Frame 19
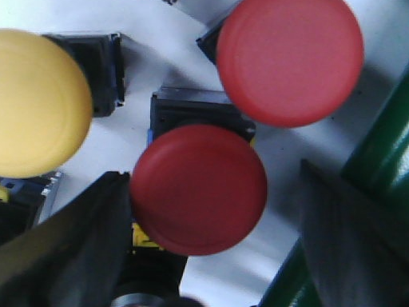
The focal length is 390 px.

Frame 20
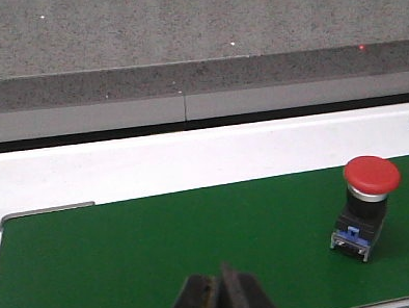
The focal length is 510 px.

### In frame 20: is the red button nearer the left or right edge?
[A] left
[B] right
[B]

